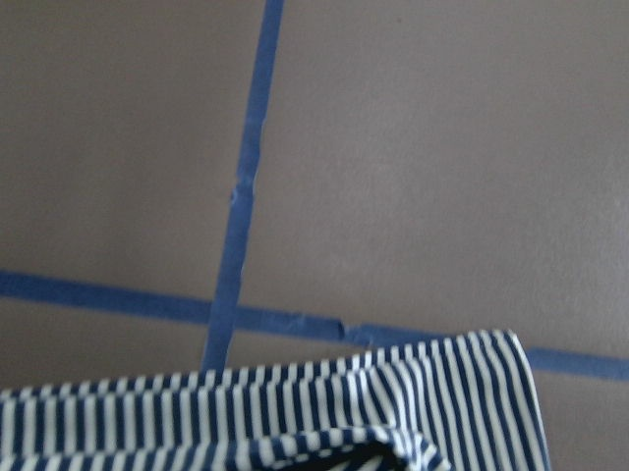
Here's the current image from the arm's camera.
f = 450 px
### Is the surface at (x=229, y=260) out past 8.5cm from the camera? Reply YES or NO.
YES

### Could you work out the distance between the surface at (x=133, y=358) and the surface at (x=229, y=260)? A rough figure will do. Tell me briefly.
It comes to 5cm.

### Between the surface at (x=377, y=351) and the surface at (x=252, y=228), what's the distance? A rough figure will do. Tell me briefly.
Around 8cm.

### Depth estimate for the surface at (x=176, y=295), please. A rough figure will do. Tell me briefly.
Close to 18cm.

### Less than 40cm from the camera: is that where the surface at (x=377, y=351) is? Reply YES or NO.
YES

